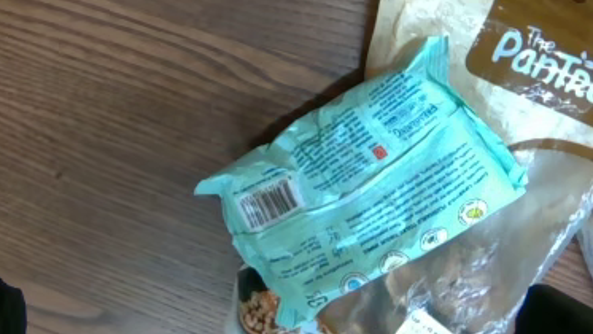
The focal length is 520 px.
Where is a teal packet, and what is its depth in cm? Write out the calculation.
Position in the image: (387, 170)
Edge pixels: (244, 260), (476, 116)
Span in the image = sqrt((476 - 244)^2 + (260 - 116)^2) = 273 px
True span ≈ 11.6 cm
Distance = focal length * true span / span in the image = 520 * 11.6 / 273 = 22.1 cm
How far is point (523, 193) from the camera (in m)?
0.209
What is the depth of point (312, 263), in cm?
22.4
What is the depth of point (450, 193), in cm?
20.6
